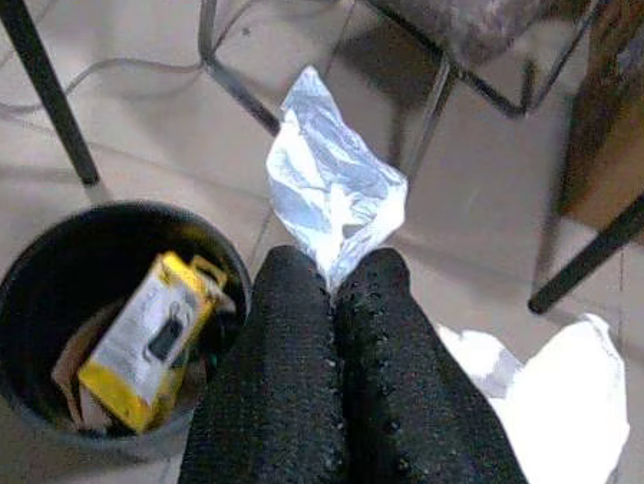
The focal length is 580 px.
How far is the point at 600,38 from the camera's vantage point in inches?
39.54

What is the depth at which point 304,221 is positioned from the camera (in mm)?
95

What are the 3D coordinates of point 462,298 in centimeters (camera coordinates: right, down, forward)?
(19.7, 7.9, 83.6)

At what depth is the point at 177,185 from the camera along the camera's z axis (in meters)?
0.87

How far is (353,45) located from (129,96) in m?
0.40

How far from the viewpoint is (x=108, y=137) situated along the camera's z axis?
0.89 m

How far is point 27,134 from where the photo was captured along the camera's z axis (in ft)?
2.90

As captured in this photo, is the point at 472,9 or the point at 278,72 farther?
the point at 278,72

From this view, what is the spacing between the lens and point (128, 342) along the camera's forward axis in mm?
624

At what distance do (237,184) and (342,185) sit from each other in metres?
0.79

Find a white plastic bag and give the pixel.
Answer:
(552, 408)

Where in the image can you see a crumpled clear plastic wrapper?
[330, 184]

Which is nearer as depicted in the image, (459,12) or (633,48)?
(459,12)

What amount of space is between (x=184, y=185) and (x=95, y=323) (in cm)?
27.7

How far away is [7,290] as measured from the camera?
0.53 m

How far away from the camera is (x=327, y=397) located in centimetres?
6.1

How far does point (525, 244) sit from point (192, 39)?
65.0 centimetres

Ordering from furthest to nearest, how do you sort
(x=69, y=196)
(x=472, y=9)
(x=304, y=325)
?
(x=69, y=196), (x=472, y=9), (x=304, y=325)

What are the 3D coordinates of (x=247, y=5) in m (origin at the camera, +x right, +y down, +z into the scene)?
(-0.139, -0.438, 1.054)
